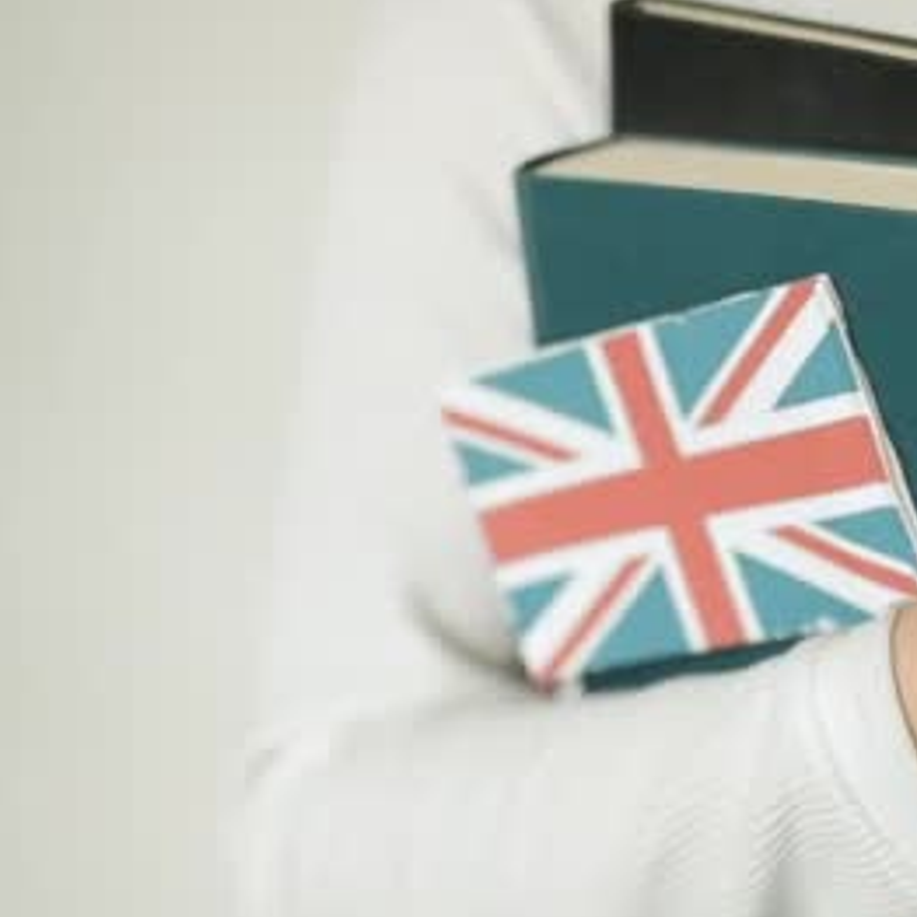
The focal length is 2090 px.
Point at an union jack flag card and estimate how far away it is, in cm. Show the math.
Position in the image: (687, 484)
Endpoints: (477, 512), (897, 463)
Span in the image = √((897 − 477)² + (512 − 463)²) = 423 px
Physical span ≈ 10.1 cm
Depth = focal length × physical span / span in the image = 2090 × 10.1 / 423 = 49.9 cm
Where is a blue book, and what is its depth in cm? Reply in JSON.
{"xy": [911, 341], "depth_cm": 44.7}
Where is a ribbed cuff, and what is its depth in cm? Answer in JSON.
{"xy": [904, 778], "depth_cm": 46.0}
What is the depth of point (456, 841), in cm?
51.0
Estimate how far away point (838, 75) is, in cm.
46.7
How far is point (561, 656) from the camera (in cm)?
54.0
